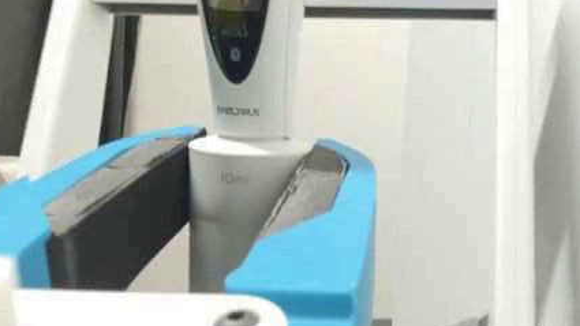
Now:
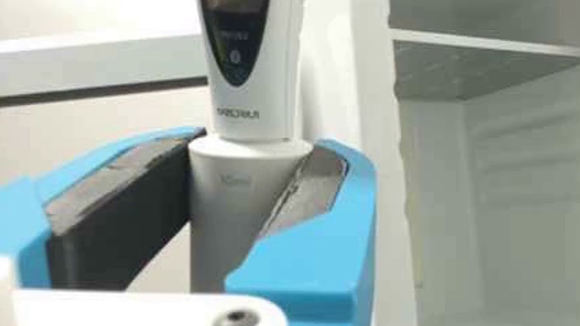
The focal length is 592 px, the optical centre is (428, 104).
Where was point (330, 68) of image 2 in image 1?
out of view
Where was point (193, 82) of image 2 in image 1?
[440, 14]
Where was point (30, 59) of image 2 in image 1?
out of view
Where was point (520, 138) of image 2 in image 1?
out of view
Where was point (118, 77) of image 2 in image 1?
out of view
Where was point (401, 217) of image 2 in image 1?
out of view
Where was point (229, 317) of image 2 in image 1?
on the gripper
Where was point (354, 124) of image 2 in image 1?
out of view
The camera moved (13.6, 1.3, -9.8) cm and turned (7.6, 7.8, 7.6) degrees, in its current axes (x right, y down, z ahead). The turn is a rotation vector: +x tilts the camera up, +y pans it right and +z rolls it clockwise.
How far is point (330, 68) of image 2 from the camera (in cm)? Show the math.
Same point in image 1: out of view, so can't triangulate
Depth by eye ~ 45.3 cm
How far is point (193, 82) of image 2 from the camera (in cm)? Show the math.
Same point in image 1: (440, 14)
Lens distortion: small
Without the rotation = (440, 14) rotated by (-7.6, -7.8, -7.6) degrees = (353, 97)
Shift in x = 353 - 193 = 160 px
Pixels from centre = 353 - 428 = -75 px
Depth = (focal length * move right - pixels from centre * move ahead) / shift = (592 * 13.6 - (-75) * (-9.8)) / 160 = (8051.2 - 735) / 160 = 7316.2 / 160 = 45.7 cm
